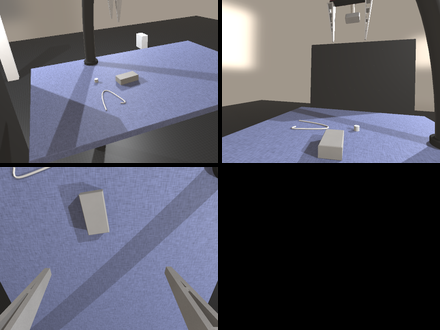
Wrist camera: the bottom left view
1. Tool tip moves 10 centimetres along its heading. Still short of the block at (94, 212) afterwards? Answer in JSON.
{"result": true}
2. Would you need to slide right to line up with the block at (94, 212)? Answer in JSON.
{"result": false}
